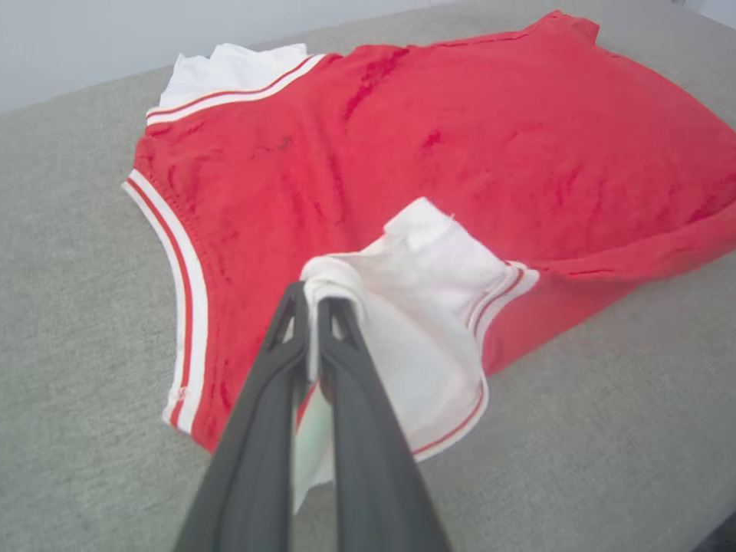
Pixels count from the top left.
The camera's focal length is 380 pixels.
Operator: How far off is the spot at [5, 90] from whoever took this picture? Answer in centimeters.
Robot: From where the picture was taken, the spot at [5, 90] is about 42.6 centimeters away.
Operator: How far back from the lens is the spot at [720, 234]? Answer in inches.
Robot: Relative to the camera, the spot at [720, 234] sits at a depth of 9.5 inches.
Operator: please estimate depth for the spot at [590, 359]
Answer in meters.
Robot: The spot at [590, 359] has a depth from the camera of 0.205 meters.
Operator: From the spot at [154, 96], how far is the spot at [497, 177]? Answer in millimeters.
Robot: The distance separating the spot at [154, 96] and the spot at [497, 177] is roughly 292 millimeters.
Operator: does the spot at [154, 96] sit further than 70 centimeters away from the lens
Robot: Nope.
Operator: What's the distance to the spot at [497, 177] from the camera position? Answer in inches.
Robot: The spot at [497, 177] sits 10.1 inches from the camera.
